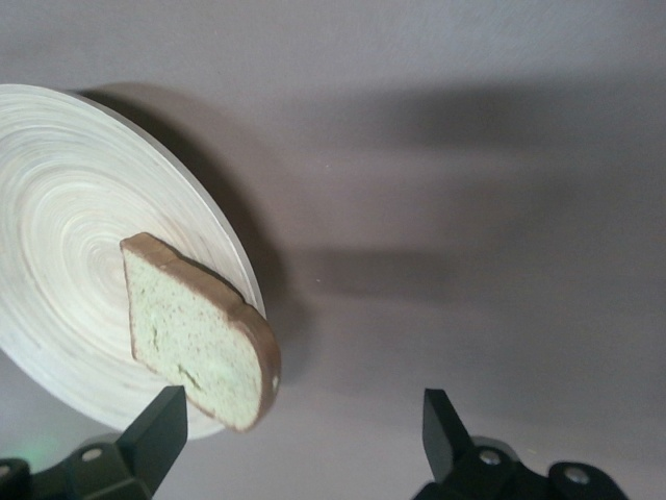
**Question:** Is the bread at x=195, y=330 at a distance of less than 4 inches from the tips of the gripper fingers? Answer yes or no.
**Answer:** No

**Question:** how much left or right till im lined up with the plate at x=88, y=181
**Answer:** 168 millimeters left, roughly.

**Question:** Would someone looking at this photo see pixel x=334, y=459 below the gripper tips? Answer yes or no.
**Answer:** Yes.

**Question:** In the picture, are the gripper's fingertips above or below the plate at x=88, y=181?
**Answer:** In the picture, the gripper's fingertips are below the plate at x=88, y=181.

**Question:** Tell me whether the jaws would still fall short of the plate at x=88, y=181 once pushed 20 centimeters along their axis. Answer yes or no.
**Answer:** No

